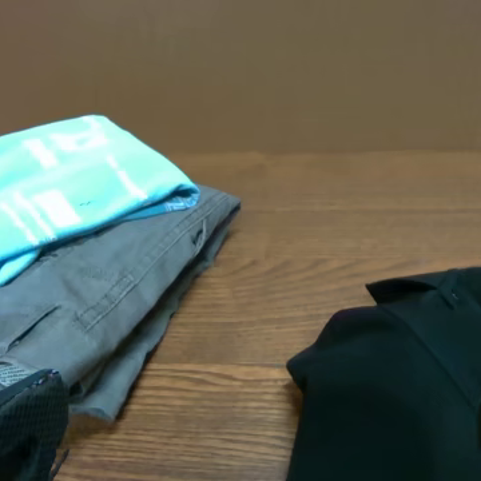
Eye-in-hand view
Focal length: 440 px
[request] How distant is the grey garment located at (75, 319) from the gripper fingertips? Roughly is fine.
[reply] 19 centimeters
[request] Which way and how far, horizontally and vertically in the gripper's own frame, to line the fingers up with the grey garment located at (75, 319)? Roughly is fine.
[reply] left: 11 centimeters, then down: 7 centimeters
